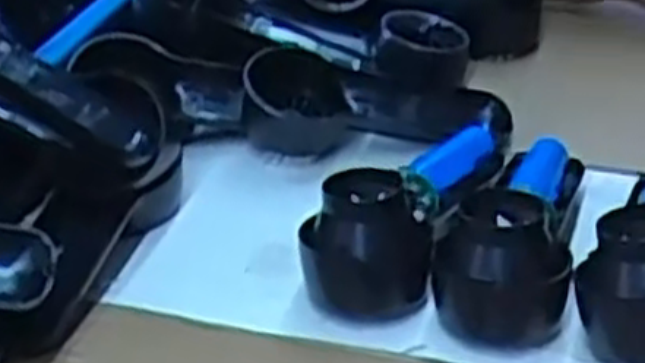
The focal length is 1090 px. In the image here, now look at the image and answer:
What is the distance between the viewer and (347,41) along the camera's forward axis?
65.8 centimetres

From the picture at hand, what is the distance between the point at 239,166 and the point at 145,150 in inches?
3.61

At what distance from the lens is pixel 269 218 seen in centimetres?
57.5

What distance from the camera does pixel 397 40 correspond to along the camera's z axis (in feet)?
2.11

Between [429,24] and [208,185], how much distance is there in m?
0.18

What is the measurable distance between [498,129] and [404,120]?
0.05 meters

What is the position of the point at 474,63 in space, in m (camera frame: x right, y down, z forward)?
(0.098, -0.076, 0.696)

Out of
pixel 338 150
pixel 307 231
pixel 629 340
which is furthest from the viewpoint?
pixel 338 150

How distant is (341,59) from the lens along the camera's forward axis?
2.122 feet

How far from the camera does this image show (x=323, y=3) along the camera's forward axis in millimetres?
682

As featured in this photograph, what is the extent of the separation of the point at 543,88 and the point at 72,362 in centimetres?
36.3

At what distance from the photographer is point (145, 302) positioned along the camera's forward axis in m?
0.51

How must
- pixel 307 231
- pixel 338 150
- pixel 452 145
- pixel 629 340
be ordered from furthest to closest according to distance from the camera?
pixel 338 150
pixel 452 145
pixel 307 231
pixel 629 340

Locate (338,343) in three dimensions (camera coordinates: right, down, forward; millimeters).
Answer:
(7, 71, 485)

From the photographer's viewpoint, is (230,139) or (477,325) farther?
(230,139)

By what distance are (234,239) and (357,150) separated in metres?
0.10

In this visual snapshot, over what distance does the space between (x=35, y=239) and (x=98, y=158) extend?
2.80 inches

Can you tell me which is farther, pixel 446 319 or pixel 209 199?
pixel 209 199

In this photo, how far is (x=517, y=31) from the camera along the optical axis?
78.3 centimetres

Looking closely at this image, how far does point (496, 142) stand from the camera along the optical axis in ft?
1.93

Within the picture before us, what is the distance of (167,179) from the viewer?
555mm

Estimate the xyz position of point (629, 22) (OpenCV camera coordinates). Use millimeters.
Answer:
(216, -112, 755)

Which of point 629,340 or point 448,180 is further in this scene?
point 448,180
